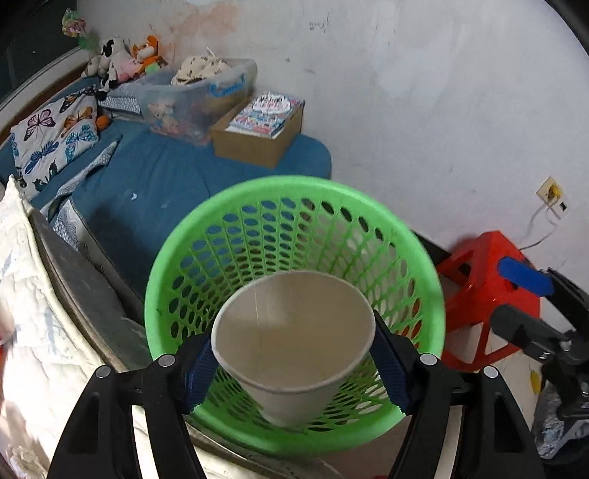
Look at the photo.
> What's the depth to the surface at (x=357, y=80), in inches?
about 22.9 in
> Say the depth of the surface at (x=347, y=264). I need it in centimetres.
about 31.8 cm
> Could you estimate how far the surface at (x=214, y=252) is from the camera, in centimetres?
about 25.7 cm
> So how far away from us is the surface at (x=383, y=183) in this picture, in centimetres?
about 81.3 cm
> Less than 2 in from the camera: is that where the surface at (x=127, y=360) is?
no
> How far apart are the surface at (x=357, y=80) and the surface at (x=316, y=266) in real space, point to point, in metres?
about 0.593 m
